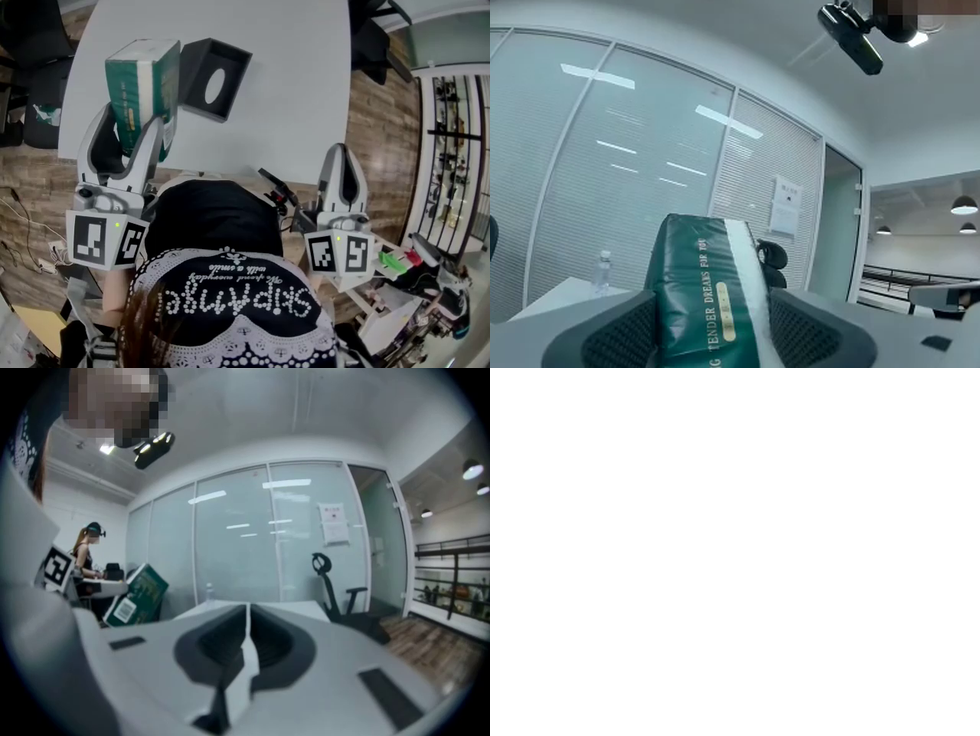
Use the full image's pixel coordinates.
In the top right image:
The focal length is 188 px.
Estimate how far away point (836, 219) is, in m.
2.064
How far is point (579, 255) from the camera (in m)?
1.012
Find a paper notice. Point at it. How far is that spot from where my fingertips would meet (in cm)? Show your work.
Where the fingertips would meet: at (724, 289), depth ≈ 11.0 cm
Paper notice: at (786, 211), depth ≈ 155.9 cm
Ahead = object depth - fingertip depth = 155.9 - 11.0 = 144.9 cm
Right of the fingertips ≈ 63.7 cm
Down from the fingertips ≈ 2.2 cm
Distance = √(ahead² + right² + down²) = √(144.9² + 63.7² + 2.2²) = 158.3 cm
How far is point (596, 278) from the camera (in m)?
0.570
